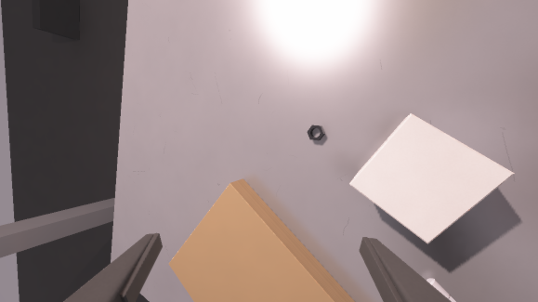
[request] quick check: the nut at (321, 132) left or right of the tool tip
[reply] right
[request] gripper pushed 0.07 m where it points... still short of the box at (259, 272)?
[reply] yes
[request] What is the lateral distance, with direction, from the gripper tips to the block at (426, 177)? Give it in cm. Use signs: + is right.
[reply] +9.2
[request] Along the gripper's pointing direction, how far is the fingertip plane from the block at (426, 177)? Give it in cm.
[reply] 5.0
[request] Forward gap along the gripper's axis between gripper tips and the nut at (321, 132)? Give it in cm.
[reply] 12.8
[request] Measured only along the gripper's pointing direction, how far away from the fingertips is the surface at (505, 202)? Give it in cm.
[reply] 6.5
